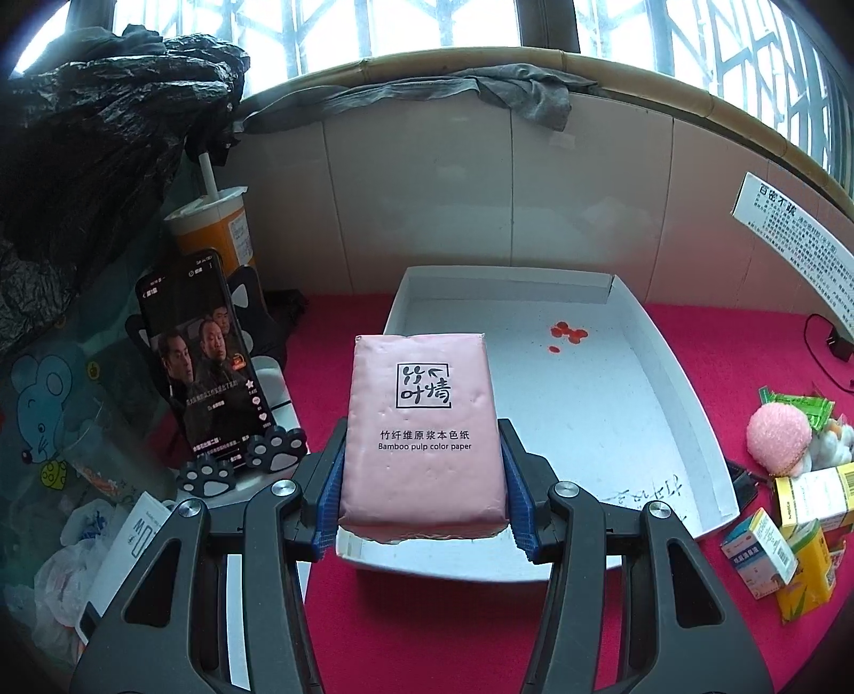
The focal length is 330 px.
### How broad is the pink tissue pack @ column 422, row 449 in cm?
About 4.7cm.

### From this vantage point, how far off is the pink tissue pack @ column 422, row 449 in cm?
I'd say 9.3cm.

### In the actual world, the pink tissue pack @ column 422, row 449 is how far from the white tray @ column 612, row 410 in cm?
My estimate is 21.7cm.

